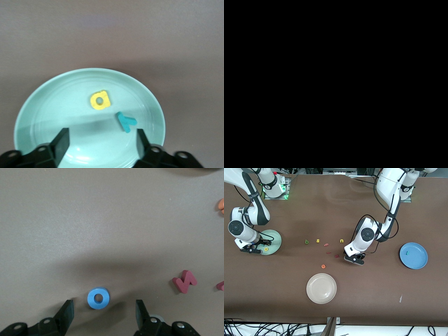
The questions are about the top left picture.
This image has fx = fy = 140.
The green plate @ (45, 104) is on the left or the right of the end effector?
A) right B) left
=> B
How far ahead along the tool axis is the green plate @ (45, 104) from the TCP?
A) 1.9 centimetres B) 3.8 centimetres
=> A
